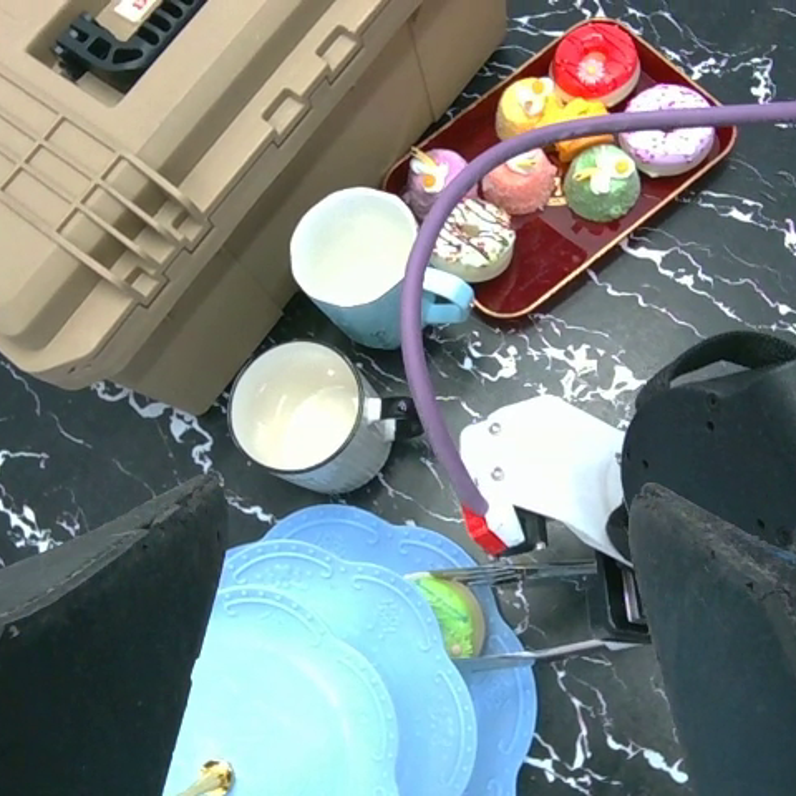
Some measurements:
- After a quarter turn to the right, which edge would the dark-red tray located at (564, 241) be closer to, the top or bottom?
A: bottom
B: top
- A
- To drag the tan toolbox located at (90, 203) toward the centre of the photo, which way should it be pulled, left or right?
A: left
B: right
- B
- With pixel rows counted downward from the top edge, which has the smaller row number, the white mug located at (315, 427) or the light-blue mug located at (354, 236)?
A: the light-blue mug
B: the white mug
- A
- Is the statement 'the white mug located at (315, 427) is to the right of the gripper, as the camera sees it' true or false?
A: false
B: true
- A
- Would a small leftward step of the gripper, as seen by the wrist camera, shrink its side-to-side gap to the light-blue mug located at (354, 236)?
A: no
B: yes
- B
